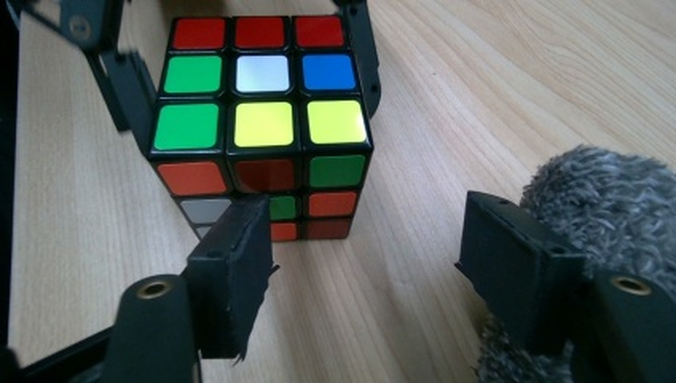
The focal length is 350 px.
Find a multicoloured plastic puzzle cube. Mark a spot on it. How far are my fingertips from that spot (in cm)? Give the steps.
Where the fingertips would meet: pixel (364, 211), depth ~ 11.2 cm
Multicoloured plastic puzzle cube: pixel (263, 131), depth ~ 7.9 cm
Forward = object depth - fingertip depth = 7.9 - 11.2 = -3.3 cm
Right of the fingertips ~ -2.6 cm
Down from the fingertips ~ -2.0 cm
Straight-line distance = sqrt(forward**2 + right**2 + down**2) = sqrt((-3.3)**2 + (-2.6)**2 + (-2.0)**2) = 4.7 cm
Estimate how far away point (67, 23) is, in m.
0.099
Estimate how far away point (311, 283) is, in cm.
12.7
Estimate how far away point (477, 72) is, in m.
0.189
